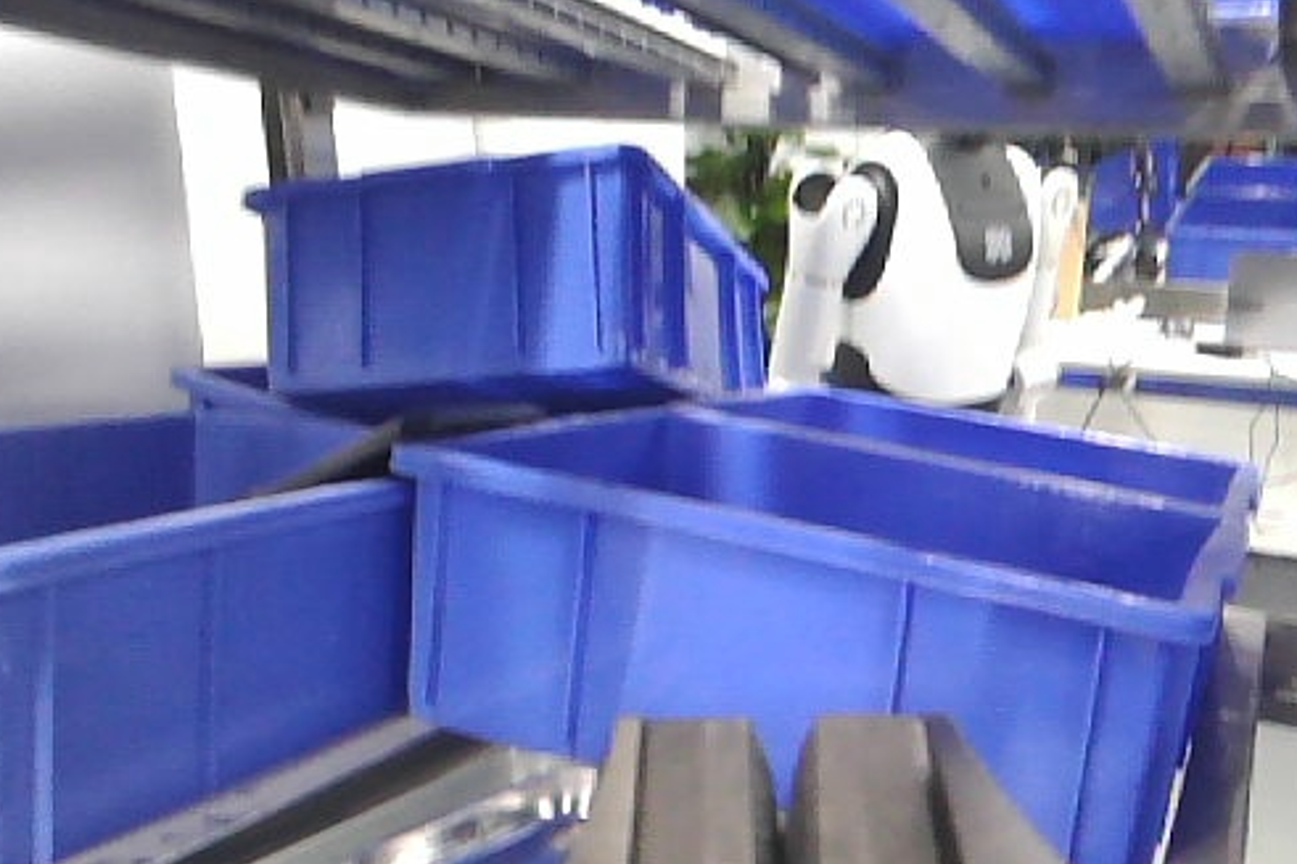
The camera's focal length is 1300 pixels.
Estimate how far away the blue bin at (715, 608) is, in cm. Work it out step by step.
True size: about 47.0 cm
Edges: (418, 545), (1190, 710)
Apparent size = sqrt((1190 - 418)^2 + (710 - 545)^2) = 789 px
Depth = focal length * true size / apparent size = 1300 * 47.0 / 789 = 77.4 cm
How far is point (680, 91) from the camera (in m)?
1.351
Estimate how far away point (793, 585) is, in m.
0.721
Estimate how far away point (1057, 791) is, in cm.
66.0
